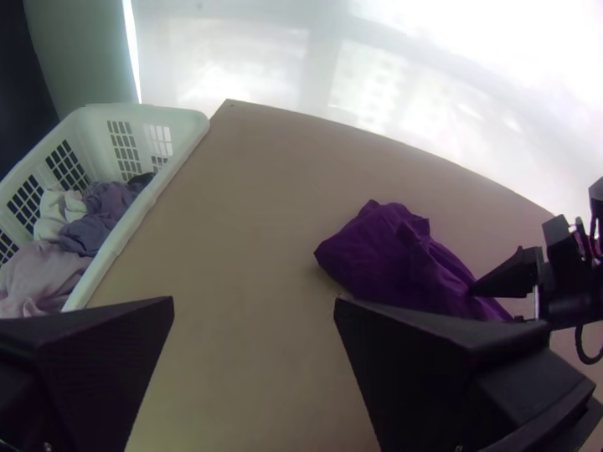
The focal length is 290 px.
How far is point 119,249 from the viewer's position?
12.63 inches

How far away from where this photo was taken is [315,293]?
346 mm

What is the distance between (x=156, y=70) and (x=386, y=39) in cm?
67.9

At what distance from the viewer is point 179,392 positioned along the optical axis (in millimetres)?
244

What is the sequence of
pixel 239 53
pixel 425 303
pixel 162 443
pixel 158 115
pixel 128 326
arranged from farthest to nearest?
pixel 239 53, pixel 158 115, pixel 425 303, pixel 162 443, pixel 128 326

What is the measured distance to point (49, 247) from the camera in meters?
0.382

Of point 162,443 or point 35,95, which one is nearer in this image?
point 162,443

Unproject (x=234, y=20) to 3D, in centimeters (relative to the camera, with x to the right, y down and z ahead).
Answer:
(-14.7, -52.9, 58.8)

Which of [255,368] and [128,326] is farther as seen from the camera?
[255,368]

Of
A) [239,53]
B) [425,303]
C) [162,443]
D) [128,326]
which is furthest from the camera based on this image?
[239,53]

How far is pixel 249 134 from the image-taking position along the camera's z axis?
0.514 metres

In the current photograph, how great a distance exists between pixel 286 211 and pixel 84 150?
578 millimetres

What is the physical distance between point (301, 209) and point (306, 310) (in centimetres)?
15.4

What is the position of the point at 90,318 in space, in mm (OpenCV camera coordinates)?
(-52, 24, 55)

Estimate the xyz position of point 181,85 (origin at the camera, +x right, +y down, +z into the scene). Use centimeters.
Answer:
(-35.6, -44.2, 76.4)

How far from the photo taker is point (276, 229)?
393mm

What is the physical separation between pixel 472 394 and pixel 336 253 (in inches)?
11.90

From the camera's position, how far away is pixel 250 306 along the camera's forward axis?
0.321m

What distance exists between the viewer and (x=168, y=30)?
24.22 inches

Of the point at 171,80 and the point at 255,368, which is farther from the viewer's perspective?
the point at 171,80

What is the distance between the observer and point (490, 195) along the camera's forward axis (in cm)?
55.0

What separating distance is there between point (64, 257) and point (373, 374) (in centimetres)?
49.7

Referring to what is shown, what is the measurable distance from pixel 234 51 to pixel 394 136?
0.507 metres
